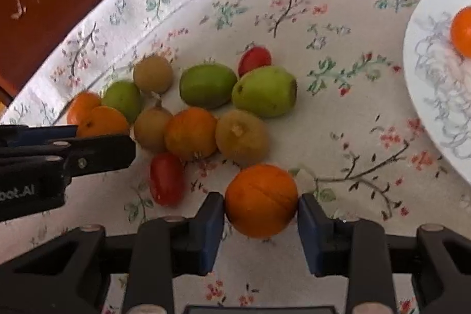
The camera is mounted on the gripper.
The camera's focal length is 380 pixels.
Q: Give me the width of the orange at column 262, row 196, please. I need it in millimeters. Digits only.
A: 26
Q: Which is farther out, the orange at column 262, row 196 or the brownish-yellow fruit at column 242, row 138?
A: brownish-yellow fruit
